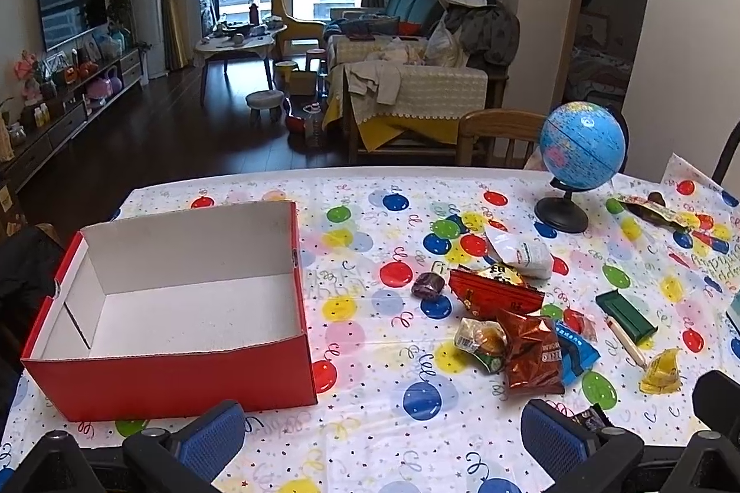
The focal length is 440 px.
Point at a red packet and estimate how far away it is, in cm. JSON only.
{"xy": [485, 292], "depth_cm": 47.9}
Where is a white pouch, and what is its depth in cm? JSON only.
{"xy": [521, 255], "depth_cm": 51.3}
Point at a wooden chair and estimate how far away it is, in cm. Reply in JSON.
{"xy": [498, 133], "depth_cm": 104.9}
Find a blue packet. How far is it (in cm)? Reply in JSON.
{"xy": [577, 351], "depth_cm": 45.0}
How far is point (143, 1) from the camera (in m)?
3.221
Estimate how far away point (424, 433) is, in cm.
40.9
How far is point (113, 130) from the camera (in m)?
2.803
